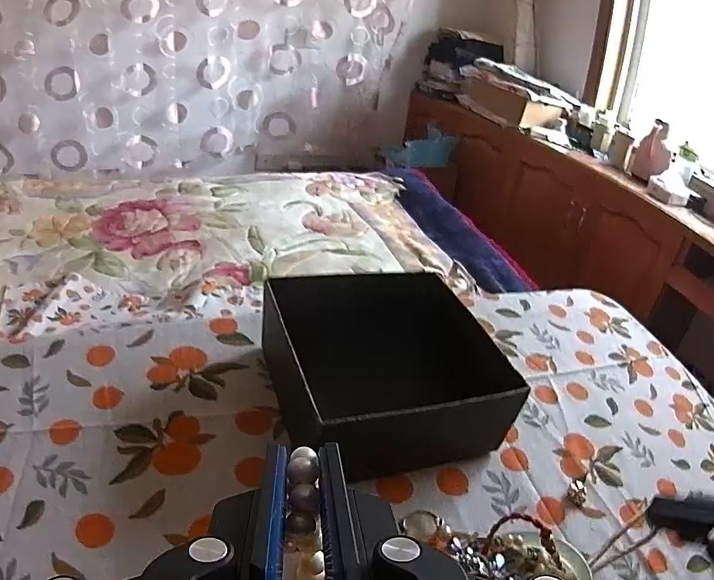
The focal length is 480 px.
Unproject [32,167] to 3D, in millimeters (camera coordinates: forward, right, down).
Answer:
(1632, -1351, -566)

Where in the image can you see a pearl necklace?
[304,494]

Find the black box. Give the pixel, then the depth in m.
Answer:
(393, 374), 0.327 m

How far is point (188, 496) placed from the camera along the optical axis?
0.219 metres

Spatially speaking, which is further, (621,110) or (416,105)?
(416,105)

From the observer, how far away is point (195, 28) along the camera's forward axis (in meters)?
1.671

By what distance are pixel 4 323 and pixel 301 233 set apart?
685 millimetres

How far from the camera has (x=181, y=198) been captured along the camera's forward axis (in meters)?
1.178

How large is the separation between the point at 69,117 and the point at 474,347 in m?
1.961

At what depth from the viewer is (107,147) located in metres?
1.762

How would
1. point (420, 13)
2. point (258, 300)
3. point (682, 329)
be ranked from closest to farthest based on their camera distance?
1. point (258, 300)
2. point (682, 329)
3. point (420, 13)

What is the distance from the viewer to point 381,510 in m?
0.090

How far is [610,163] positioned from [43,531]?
1949 millimetres

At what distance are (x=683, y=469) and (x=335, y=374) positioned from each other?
289 millimetres

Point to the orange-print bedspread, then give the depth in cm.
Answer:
(11, 479), 19.6 cm

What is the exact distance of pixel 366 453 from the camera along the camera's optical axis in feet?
0.757

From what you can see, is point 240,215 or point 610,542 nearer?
point 610,542

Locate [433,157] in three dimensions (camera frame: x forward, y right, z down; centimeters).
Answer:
(194.3, 33.0, -55.9)

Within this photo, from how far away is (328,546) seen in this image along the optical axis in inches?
3.06

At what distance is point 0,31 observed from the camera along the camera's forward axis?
1.275m
